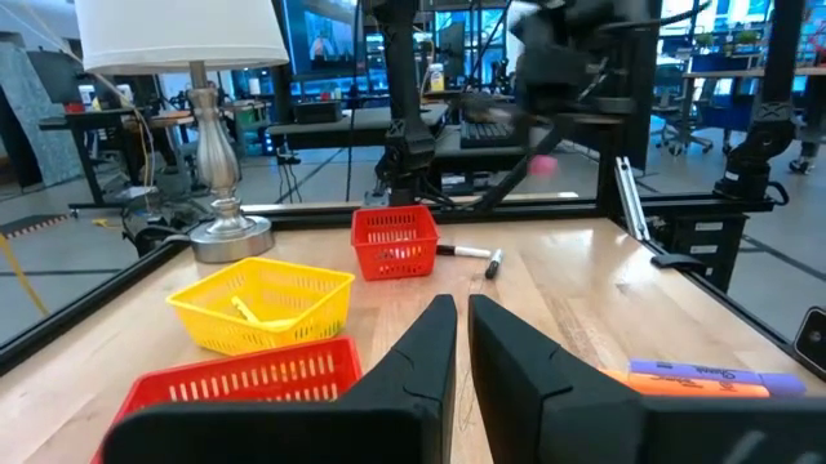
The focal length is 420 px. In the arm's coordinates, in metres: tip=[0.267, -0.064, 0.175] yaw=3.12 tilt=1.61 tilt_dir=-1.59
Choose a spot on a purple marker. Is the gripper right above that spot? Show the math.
Purple marker: pixel (784, 386)
Going straight down, the gripper lands: below the image
Gap right in the image ≈ 0.263 m
Gap up in the image ≈ 0.167 m
Image right, in the arm's axes = (cos(yaw), sin(yaw)) = (cos(3.12), sin(3.12)) = (-1.000, 0.022)
Image up, in the arm's axes = (-sin(yaw), cos(yaw)) = (-0.022, -1.000)
Move = gap right × image right + gap up × image up = 0.263 × (-1.000, 0.022) + 0.167 × (-0.022, -1.000) = (-0.267, -0.161) m
Goal = tip + move = (0.267, -0.064) + (-0.267, -0.161) = (0.000, -0.225) m
Length of the move = √((-0.267)² + (-0.161)²) = 0.312 m
Lined up (within 0.02 m)? 0.312 ≥ 0.02, so no
